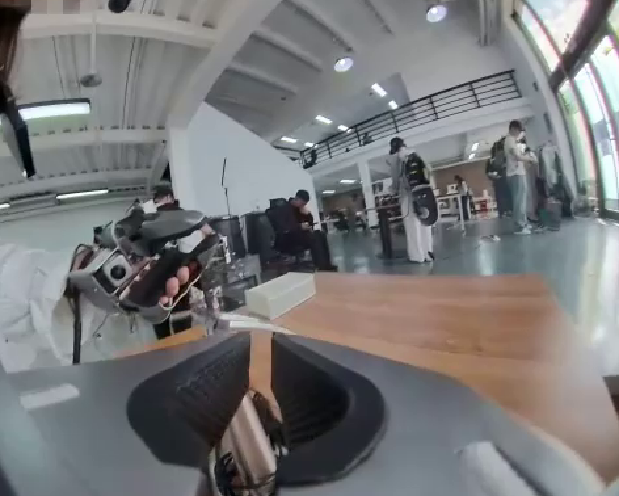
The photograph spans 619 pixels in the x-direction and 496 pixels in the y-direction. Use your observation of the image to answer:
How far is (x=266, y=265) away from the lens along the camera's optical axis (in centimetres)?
346.4

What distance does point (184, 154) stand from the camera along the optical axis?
224.4cm

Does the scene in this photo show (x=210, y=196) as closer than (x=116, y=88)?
No

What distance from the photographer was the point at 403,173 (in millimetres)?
2211

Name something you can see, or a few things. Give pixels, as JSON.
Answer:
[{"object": "lamp stem", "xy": [245, 444]}]

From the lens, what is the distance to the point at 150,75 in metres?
1.233

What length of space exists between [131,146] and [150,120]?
893 millimetres

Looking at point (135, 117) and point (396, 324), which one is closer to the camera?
point (396, 324)

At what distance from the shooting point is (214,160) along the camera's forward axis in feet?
9.870

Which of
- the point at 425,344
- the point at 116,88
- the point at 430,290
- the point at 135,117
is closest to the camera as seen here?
the point at 425,344

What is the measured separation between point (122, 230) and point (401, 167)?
8.478ft

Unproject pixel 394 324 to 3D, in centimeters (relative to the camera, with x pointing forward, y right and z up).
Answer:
(50.8, 22.6, -20.0)

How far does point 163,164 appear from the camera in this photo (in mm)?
3025

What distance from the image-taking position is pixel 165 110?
1.922 meters

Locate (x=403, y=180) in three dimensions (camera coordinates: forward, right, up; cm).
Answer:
(226.4, 113.6, 77.9)

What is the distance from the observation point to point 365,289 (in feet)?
2.581

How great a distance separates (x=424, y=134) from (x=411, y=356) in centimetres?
651.3

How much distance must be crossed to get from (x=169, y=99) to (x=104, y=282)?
2926mm
